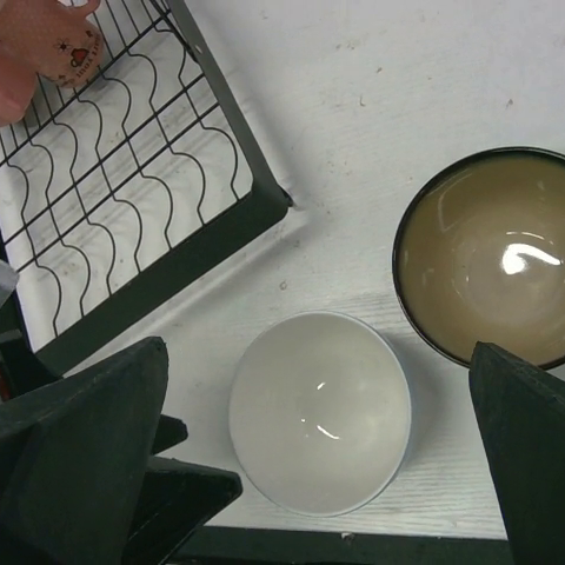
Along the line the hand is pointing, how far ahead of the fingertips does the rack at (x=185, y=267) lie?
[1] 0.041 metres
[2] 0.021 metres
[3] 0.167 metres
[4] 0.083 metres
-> 3
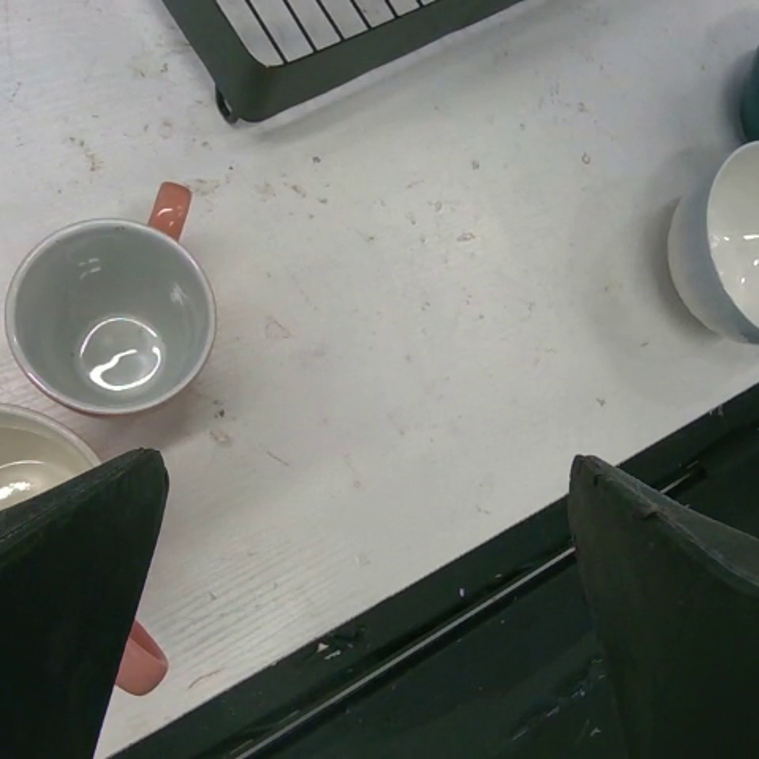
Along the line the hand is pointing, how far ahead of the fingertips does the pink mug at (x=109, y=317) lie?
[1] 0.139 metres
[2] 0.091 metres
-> 1
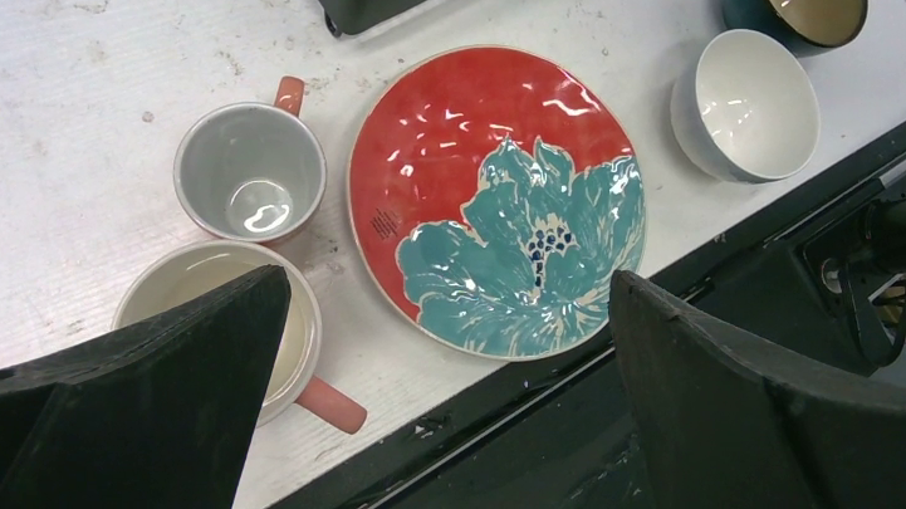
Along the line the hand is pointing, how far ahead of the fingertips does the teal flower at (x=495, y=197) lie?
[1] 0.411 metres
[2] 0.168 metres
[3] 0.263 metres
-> 2
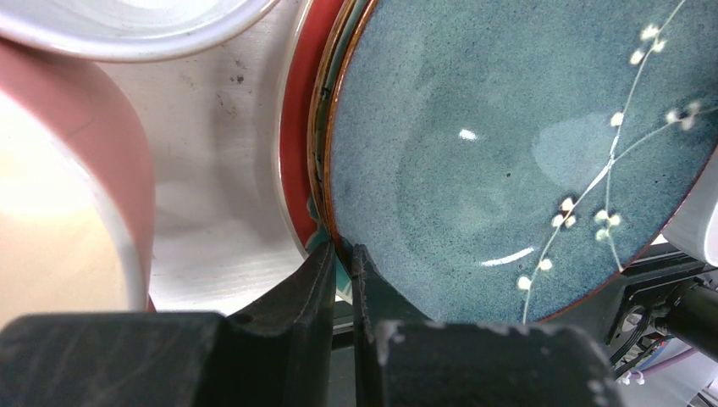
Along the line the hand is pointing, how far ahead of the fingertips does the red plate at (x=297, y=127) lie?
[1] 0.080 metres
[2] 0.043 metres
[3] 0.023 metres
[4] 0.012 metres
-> 3
